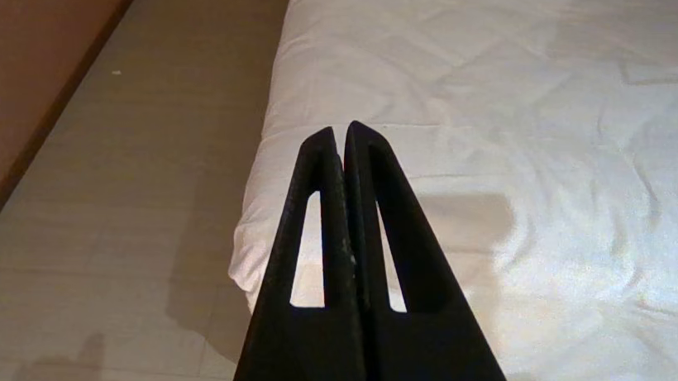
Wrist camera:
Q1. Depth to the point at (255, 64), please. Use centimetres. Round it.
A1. It's 158 centimetres away.

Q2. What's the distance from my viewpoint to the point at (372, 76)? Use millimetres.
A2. Depth: 647 millimetres.

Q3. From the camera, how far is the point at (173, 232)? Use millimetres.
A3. Its depth is about 1187 millimetres.

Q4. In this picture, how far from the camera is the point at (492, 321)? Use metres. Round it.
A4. About 0.51 metres from the camera.

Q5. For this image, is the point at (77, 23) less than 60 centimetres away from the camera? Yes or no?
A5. No.

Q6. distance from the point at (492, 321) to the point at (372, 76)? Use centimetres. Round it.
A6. About 31 centimetres.

